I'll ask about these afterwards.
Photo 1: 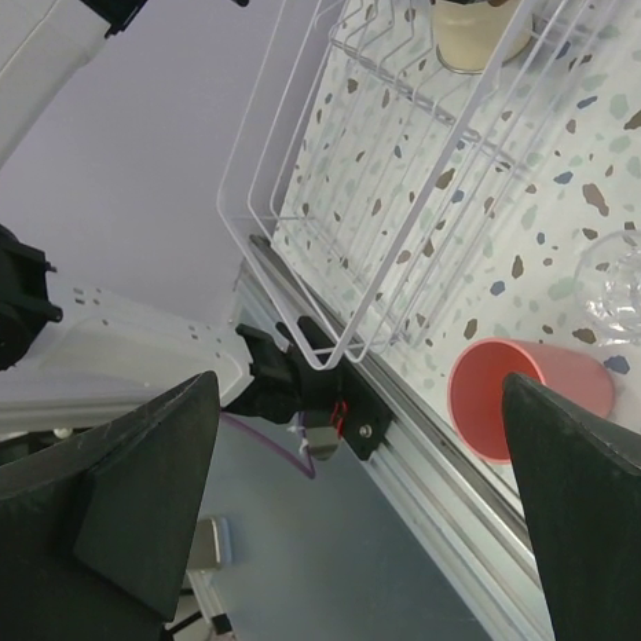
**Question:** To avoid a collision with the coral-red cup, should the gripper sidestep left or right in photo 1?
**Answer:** left

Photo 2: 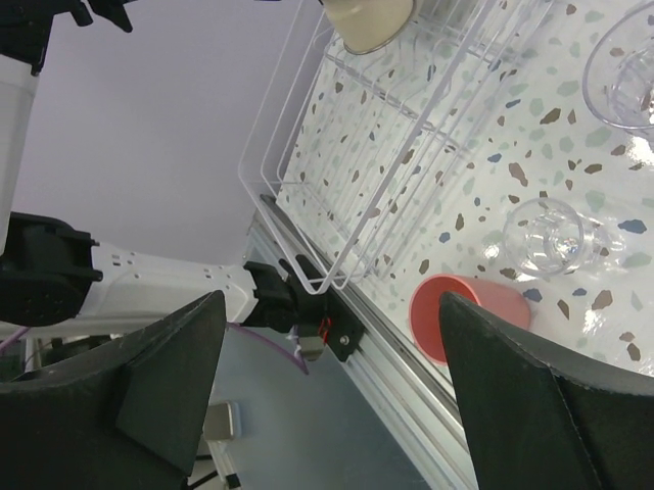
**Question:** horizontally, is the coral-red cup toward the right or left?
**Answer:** right

